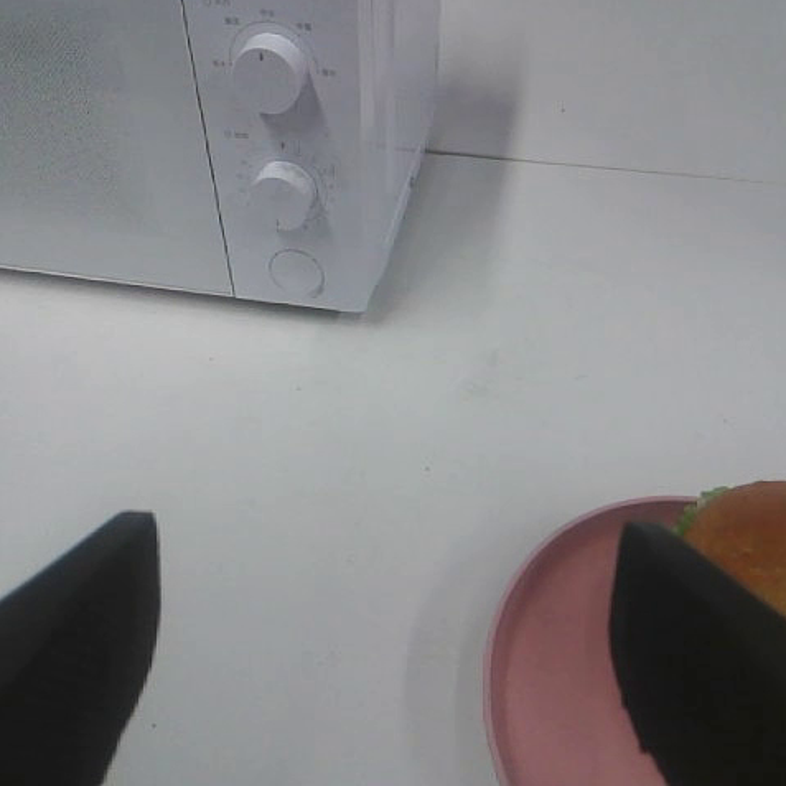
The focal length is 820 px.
Approach-axis distance from fingertips to the microwave @ (213, 144), please. A rough figure will do.
Answer:
Approx. 16 in.
how far left or right do the fingers have to go to be in line with the pink plate @ (556, 719)
A rough figure will do.
Answer:
3 in right, more or less.
What planar nudge makes the fingers point straight at the microwave @ (213, 144)? A rough figure will do.
Answer:
Translate 4 in left and 1 in up.
Must the jaws be moved left so they line up with the burger @ (765, 620)? (Y/N)
Answer:
N
how far up or down should you move the gripper, in its own frame, to line up on the pink plate @ (556, 719)? A rough figure will do.
Answer:
That's 8 in down, gripper frame.
